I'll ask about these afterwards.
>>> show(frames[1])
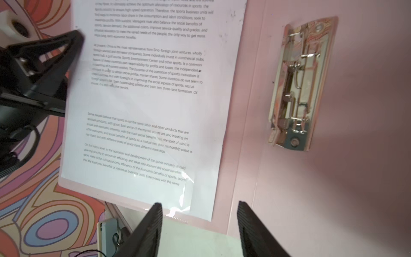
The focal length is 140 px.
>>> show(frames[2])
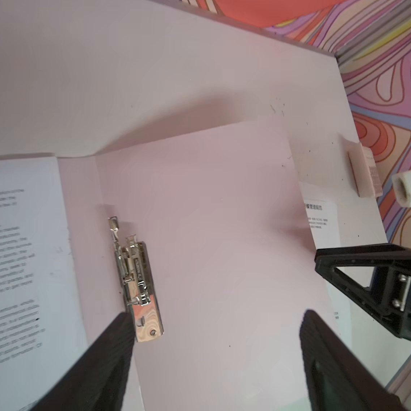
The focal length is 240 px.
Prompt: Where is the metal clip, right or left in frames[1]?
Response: right

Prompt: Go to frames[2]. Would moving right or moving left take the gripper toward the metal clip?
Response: left

